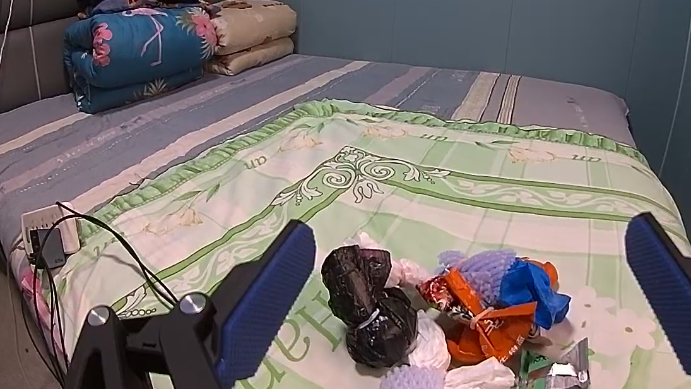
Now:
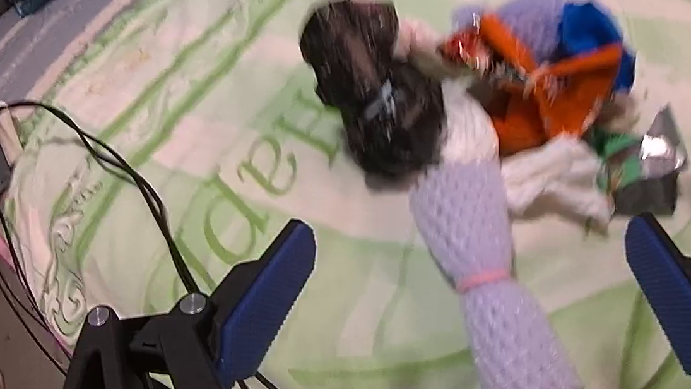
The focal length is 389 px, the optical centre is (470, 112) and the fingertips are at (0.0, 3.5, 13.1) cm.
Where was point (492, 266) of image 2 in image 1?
out of view
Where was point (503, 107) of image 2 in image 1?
[459, 332]
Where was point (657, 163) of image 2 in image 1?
[561, 381]
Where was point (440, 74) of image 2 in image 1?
[418, 303]
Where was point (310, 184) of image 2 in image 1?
[317, 359]
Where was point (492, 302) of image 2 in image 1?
out of view
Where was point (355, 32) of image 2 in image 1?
[358, 271]
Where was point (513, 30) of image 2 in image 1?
[470, 282]
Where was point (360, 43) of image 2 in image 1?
[361, 279]
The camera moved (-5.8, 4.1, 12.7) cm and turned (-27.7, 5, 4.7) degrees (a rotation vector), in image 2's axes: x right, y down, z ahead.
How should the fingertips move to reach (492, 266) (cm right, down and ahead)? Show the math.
In image 1: out of view, so can't triangulate
Estimated depth ~ 18.4 cm
Right of the camera ~ 1.1 cm
Down from the camera ~ 7.7 cm
From the fingertips = (right, down, depth) - fingertips = (1.1, 7.7, 18.4) - (0.0, 3.5, 13.1) = (1.1, 4.2, 5.3) cm
Between the fingers? no
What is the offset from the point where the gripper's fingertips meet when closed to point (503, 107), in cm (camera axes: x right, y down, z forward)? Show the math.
In image 1: (459, 332)
Lens distortion: large, but it mostly cancels out here
With the camera's turn undone = (459, 332) rotated by (27.7, -5, -4.7) degrees = (437, 126)
Disparity in x = 437 - 503 = -66 px
Pixels from centre = 437 - 470 = -33 px
Depth = (focal length * move right - pixels from centre * move ahead) / disparity = (389 * (-5.8) - (-33) * 12.7) / (-66) = (-2256.2 - (-419.1)) / (-66) = -1837.1 / (-66) = 27.8 cm
Right of the camera = (x - centre x) * depth / focal length = (503 - 470) * 27.8 / 389 = 2.4 cm
Down from the camera = (y - centre y) * depth / focal length = (107 - 112) * 27.8 / 389 = -0.4 cm
From the fingertips = (right, down, depth) - fingertips = (2.4, -0.4, 27.8) - (0.0, 3.5, 13.1) = (2.4, -3.9, 14.7) cm
Between the fingers? no
